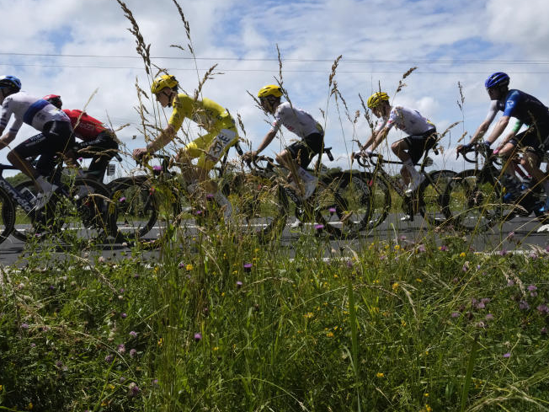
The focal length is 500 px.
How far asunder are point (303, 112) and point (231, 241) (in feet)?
15.9

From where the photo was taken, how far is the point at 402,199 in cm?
311

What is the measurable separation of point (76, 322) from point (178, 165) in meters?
0.83

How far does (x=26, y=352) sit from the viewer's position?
1.83m

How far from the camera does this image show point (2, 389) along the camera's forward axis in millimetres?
1578

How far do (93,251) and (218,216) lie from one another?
4.25ft

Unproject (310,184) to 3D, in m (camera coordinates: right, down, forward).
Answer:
(0.38, -0.23, 5.51)

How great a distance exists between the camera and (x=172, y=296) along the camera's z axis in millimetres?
1930

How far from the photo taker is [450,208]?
4.82 meters

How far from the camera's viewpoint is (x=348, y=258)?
258 centimetres

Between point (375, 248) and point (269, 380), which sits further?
point (375, 248)

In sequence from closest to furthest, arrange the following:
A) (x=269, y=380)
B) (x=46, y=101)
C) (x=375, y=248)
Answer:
1. (x=269, y=380)
2. (x=375, y=248)
3. (x=46, y=101)

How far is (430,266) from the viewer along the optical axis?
3002mm

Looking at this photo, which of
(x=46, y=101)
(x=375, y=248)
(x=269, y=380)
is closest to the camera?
(x=269, y=380)

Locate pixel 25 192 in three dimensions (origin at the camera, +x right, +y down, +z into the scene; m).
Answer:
(-3.46, -0.18, 6.71)

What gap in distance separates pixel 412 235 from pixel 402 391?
2.63 metres

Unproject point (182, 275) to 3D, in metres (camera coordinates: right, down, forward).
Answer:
(-0.40, 0.30, 2.13)

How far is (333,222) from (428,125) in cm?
435

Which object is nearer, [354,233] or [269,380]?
[269,380]

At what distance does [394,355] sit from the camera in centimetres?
175

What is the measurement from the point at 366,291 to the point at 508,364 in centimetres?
54

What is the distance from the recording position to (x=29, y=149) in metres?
6.39

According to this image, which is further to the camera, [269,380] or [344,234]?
[344,234]
